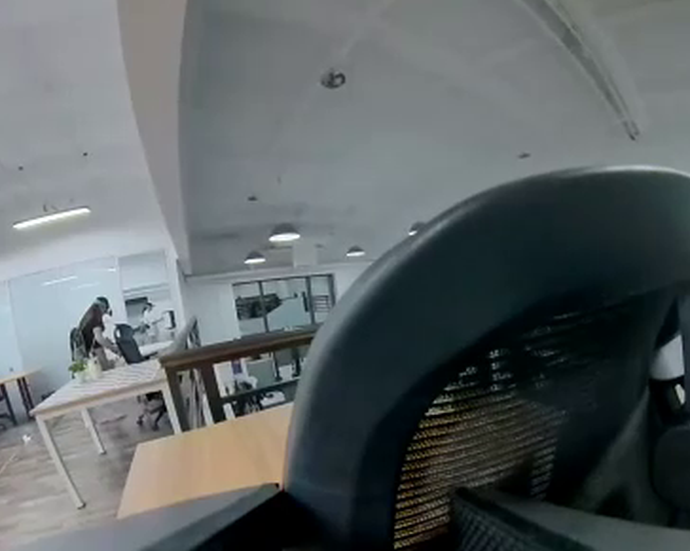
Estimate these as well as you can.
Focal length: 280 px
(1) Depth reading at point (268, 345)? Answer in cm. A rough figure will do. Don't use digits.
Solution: One hundred twenty-five centimetres
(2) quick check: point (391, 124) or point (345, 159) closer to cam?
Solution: Point (391, 124)
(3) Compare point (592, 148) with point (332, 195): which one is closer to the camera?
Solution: Point (592, 148)
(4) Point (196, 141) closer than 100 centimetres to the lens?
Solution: Nope
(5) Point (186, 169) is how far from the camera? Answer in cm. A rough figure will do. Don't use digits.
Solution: Four hundred twenty-four centimetres
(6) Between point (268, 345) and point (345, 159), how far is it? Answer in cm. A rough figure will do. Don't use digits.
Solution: Four hundred twenty-three centimetres
